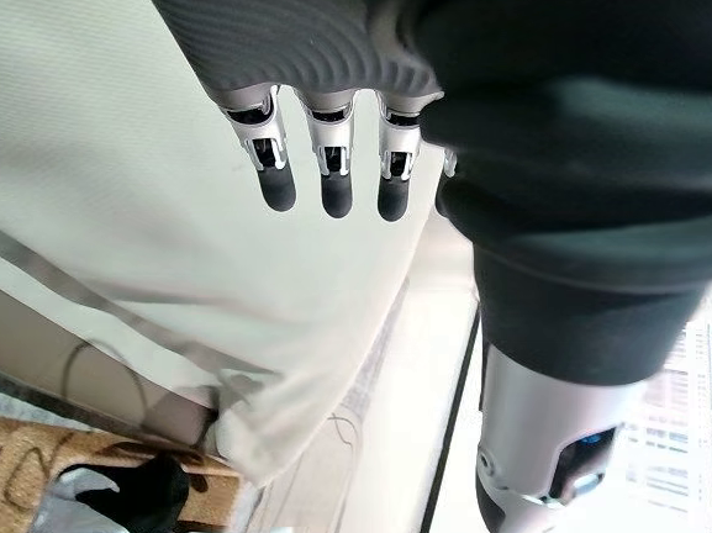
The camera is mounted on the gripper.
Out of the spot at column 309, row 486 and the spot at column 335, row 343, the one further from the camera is the spot at column 309, row 486.
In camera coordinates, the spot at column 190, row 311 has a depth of 36.6cm.
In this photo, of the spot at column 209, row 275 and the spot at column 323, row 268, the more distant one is the spot at column 323, row 268.
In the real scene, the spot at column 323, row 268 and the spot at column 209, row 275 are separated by 11.5cm, point to point.
